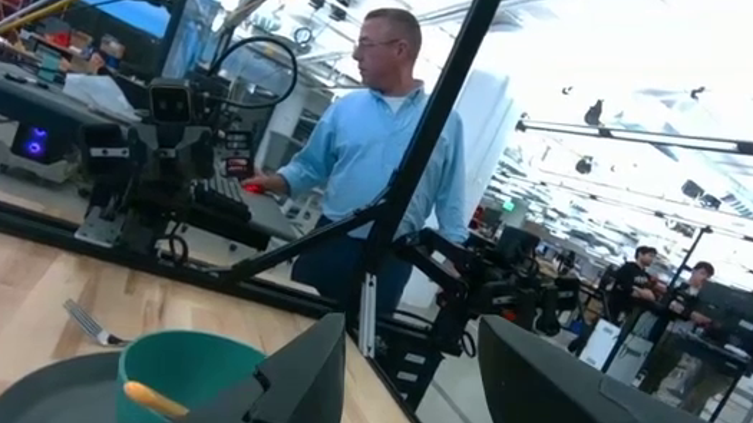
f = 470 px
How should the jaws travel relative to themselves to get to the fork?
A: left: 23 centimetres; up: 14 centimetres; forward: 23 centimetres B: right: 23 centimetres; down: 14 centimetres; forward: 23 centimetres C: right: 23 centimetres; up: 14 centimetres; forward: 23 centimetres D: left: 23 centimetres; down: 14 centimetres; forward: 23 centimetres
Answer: D
